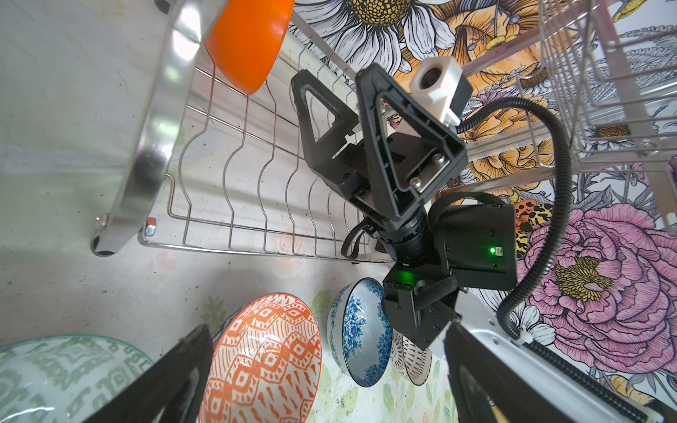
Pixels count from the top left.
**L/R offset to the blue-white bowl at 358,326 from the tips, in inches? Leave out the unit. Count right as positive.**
1.8

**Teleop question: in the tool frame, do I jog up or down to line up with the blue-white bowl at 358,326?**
down

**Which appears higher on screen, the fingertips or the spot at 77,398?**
the fingertips

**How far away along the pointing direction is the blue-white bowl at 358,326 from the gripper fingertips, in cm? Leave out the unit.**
18.0

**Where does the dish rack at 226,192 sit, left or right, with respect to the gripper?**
left

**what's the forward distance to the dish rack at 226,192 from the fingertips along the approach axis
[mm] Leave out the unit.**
174

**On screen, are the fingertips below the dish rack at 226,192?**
yes

